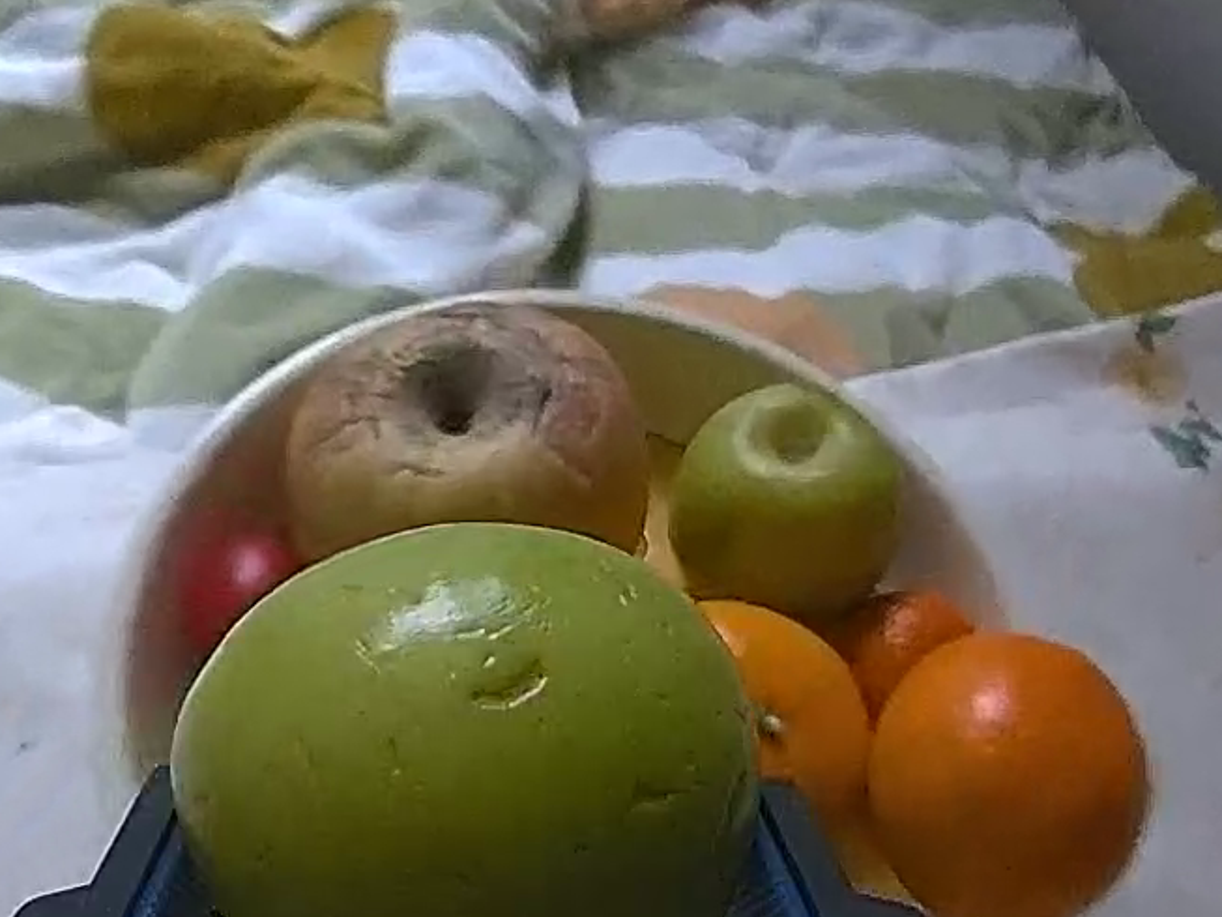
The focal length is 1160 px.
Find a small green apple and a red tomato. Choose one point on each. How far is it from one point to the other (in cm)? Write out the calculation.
Small green apple: at (790, 483), depth ~ 22.9 cm
Red tomato: at (229, 567), depth ~ 22.1 cm
Gap in the image plane ~ 11.3 cm
Depth gap = 22.9 - 22.1 = 0.8 cm
Distance = sqrt(gap in the image plane**2 + depth gap**2) = sqrt(11.3**2 + 0.8**2) = 11.3 cm
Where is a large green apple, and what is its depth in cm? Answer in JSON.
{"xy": [459, 762], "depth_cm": 8.5}
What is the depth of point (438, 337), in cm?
22.1
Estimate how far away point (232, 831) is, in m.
0.090
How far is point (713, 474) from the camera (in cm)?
23.6
